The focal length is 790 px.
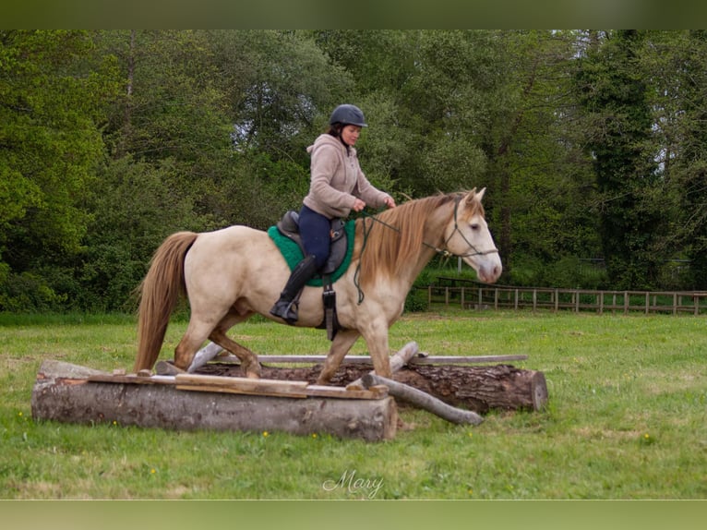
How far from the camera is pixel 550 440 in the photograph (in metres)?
6.21

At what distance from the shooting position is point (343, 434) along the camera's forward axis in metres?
5.99

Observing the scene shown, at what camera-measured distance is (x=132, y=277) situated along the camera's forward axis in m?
21.8

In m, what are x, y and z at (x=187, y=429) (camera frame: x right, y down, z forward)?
(-1.32, 1.31, 6.27)

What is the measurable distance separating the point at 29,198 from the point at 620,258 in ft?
67.4

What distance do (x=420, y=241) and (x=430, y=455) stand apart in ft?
6.25

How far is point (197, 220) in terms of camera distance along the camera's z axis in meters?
23.0

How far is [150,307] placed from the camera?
7.04 metres

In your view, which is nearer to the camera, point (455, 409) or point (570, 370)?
point (455, 409)

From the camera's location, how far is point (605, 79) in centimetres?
2828

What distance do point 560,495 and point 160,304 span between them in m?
3.85

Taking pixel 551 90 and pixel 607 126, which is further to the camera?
pixel 551 90

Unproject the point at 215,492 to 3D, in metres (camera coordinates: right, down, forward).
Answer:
(-0.85, 1.41, 4.87)

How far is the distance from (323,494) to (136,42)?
23.9 m

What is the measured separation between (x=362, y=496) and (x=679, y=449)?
2.65 meters

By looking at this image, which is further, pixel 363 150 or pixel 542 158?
pixel 542 158

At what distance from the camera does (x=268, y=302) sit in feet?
22.5

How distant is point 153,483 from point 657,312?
79.2 ft

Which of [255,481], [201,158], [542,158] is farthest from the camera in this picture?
[542,158]

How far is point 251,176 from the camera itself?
89.6 ft

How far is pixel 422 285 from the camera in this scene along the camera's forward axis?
31672 millimetres

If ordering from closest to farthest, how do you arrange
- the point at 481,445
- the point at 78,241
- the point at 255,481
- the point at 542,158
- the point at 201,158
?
the point at 255,481, the point at 481,445, the point at 78,241, the point at 201,158, the point at 542,158

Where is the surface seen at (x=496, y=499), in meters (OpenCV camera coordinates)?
(0.85, 1.40, 4.70)
